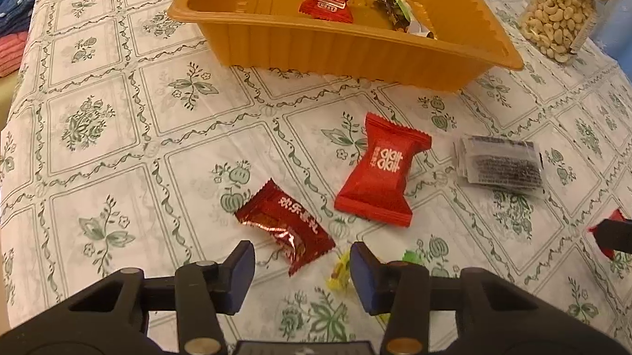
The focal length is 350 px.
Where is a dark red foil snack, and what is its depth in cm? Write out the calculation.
Position in the image: (285, 225)
Edges: (253, 195), (315, 260)
Span in the image = √((315 − 253)² + (260 − 195)²) = 90 px
Physical span ≈ 5.0 cm
Depth = focal length × physical span ÷ span in the image = 350 × 5.0 ÷ 90 = 19.4 cm
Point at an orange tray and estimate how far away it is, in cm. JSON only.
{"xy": [465, 67], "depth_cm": 24.6}
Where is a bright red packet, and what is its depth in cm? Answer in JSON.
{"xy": [382, 170], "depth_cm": 20.2}
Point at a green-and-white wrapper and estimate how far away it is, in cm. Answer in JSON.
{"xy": [393, 4], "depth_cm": 31.6}
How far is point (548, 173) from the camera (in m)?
0.25
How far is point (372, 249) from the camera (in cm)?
19.6
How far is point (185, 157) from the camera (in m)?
0.22
